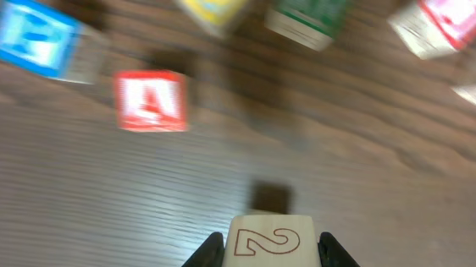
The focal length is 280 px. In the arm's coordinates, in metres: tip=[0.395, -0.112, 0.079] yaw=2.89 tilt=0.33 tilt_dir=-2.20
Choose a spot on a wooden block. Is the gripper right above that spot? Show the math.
Wooden block: pixel (268, 255)
Spot straight below the gripper: (263, 249)
Offset right in the picture ~ 0.000 m
Offset up in the picture ~ 0.005 m (measured parallel to the ground, though from here the point appears below the landing spot)
Picture right, in the arm's axes = (cos(yaw), sin(yaw)) = (cos(2.89), sin(2.89)) = (-0.969, 0.249)
Picture up, in the arm's axes = (-sin(yaw), cos(yaw)) = (-0.249, -0.969)
Move = offset right * picture right + offset up * picture up = 0.000 * (-0.969, 0.249) + 0.005 * (-0.249, -0.969) = (-0.001, -0.005) m
Goal = tip + move = (0.395, -0.112) + (-0.001, -0.005) = (0.394, -0.117) m
Length of the move = sqrt((-0.001)**2 + (-0.005)**2) = 0.005 m
Lined up (within 0.02 m)? 0.005 < 0.02, so yes
